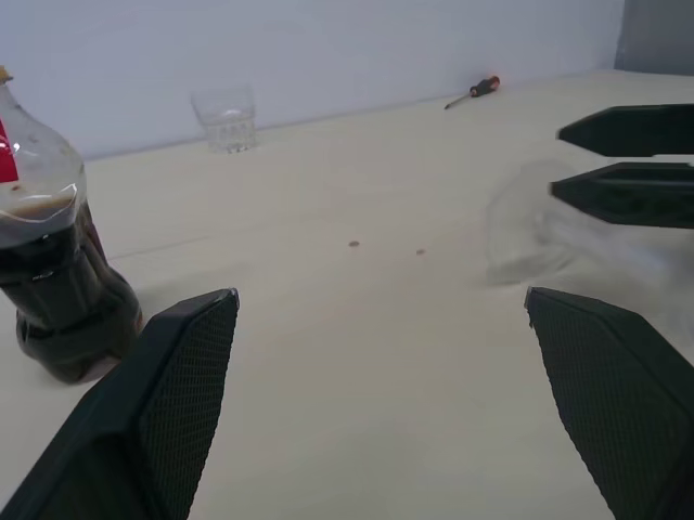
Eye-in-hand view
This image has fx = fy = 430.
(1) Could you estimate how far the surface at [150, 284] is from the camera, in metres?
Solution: 0.29 metres.
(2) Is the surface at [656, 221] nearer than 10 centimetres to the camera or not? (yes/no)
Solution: No.
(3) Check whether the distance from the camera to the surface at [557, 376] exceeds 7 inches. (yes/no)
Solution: No.
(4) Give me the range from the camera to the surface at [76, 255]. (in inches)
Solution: 8 inches.
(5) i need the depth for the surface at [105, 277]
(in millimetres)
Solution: 221 millimetres.
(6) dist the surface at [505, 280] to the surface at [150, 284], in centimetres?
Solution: 23 centimetres.
